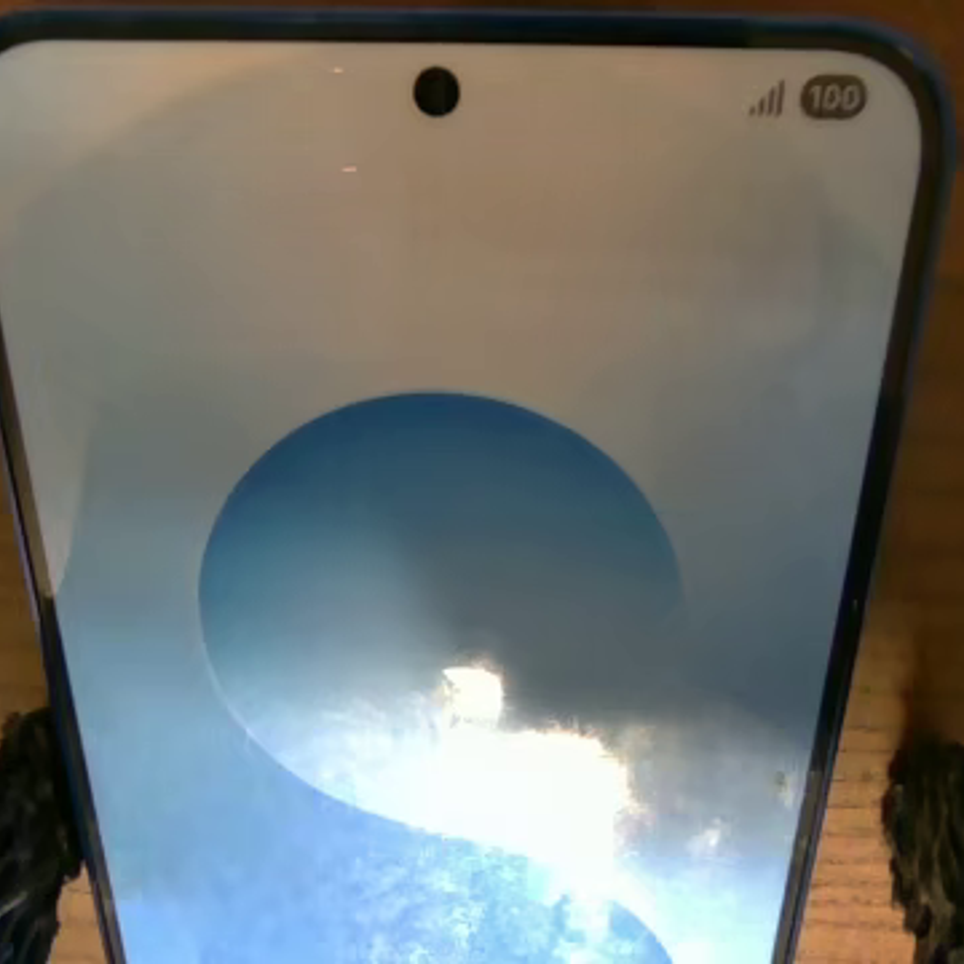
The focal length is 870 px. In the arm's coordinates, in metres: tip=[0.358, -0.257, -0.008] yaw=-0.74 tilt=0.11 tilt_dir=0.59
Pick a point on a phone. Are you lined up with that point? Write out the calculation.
Phone: at (451, 282)
Spot straight below the gripper: (481, 790)
Error right in the picture ≈ -0.003 m
Error up in the picture ≈ 0.055 m
Picture right, in the arm's axes = (cos(yaw), sin(yaw)) = (cos(-0.74), sin(-0.74)) = (0.738, -0.674)
Picture up, in the arm's axes = (-sin(yaw), cos(yaw)) = (0.674, 0.738)
Move = error right × picture right + error up × picture up = -0.003 × (0.738, -0.674) + 0.055 × (0.674, 0.738) = (0.035, 0.043) m
New position = tip + move = (0.358, -0.257) + (0.035, 0.043) = (0.393, -0.214) m
Length of the move = √(0.035² + 0.043²) = 0.055 m
Lined up (within 0.02 m)? 0.055 ≥ 0.02, so no
